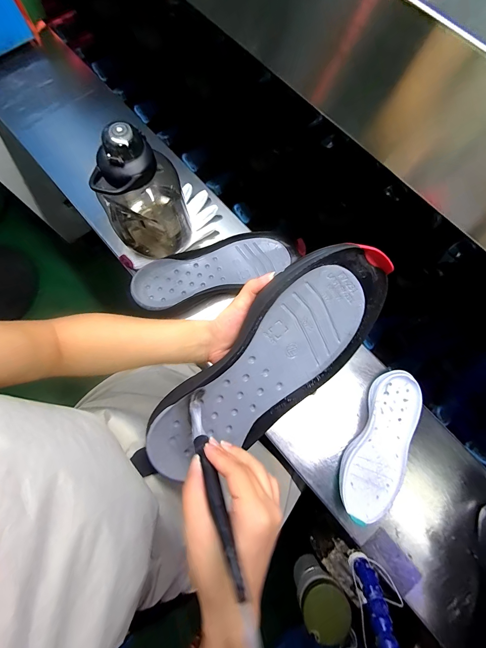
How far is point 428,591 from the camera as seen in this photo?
435 millimetres

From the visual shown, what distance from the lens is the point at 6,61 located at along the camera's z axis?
2.323ft

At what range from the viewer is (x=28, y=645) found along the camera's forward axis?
0.15 m

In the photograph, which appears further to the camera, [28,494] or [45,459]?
[45,459]

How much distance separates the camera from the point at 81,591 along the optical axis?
0.19 meters

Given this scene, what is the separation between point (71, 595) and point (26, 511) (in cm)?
6.3

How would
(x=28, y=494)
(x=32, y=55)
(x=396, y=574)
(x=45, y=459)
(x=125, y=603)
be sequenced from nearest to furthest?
(x=28, y=494) → (x=45, y=459) → (x=125, y=603) → (x=396, y=574) → (x=32, y=55)

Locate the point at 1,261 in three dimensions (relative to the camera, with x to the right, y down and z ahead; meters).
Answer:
(-0.995, -0.260, 1.248)

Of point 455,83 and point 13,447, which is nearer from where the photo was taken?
point 13,447

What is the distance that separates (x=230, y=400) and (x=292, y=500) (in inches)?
12.24

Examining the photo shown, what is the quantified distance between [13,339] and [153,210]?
370 mm

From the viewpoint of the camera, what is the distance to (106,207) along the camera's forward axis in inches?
18.03

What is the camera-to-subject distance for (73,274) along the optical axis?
1.38 meters

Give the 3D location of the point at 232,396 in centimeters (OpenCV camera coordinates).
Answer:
(-1.1, 8.0, 32.8)

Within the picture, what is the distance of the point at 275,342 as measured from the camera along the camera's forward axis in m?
0.32

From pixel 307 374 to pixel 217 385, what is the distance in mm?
99

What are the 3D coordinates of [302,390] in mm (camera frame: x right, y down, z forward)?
(67, 74, 325)

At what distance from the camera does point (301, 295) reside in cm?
30.0

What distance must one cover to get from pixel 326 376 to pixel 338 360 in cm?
2.2

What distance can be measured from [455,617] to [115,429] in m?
0.54

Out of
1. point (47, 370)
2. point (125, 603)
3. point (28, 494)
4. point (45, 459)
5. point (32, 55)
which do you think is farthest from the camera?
point (32, 55)

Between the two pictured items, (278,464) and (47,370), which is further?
(278,464)

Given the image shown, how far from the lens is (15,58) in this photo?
2.339 ft
